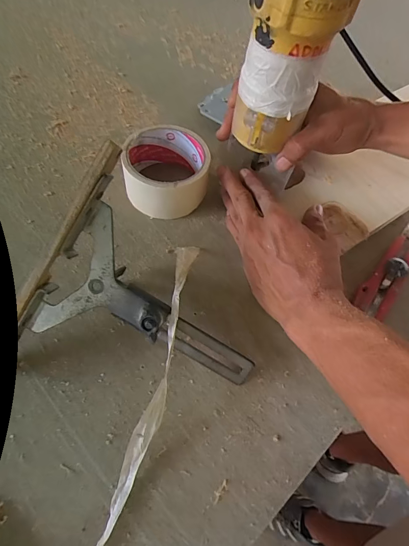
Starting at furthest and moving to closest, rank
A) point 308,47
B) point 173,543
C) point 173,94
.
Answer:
point 173,94, point 308,47, point 173,543

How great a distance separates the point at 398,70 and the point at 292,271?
6.614 feet

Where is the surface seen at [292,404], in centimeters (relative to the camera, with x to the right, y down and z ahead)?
(7.4, 11.1, 28.5)

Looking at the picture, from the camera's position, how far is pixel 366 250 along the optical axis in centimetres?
37.1

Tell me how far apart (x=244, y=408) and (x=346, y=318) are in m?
0.11

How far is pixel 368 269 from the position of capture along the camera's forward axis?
0.36 meters

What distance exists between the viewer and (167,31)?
53.5 centimetres

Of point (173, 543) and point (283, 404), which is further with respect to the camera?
point (283, 404)

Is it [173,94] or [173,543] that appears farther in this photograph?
[173,94]

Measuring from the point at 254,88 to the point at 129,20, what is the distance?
0.38m

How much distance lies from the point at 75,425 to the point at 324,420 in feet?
0.66

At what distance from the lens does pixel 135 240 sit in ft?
1.15

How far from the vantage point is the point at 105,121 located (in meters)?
0.43

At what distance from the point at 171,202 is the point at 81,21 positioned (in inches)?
15.77

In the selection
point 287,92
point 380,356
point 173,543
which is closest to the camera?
point 380,356

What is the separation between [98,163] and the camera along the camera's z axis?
0.22 m

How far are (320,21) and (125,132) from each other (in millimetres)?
258

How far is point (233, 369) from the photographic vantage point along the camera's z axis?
28.7 centimetres

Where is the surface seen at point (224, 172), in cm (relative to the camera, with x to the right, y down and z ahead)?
(2.1, -10.5, 35.6)

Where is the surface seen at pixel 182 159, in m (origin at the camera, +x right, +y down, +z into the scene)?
(-0.026, -0.133, 0.397)

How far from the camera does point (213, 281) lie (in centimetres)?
33.8

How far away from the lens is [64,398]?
272mm

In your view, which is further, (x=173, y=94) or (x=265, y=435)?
(x=173, y=94)
